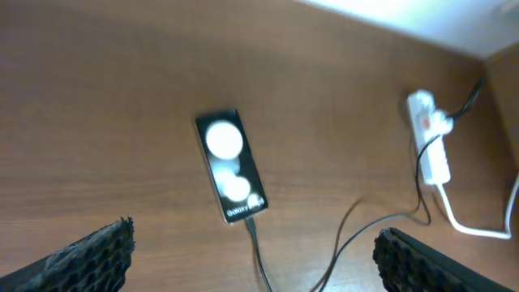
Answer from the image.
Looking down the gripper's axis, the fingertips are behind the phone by twenty-six centimetres.
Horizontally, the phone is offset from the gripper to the left.
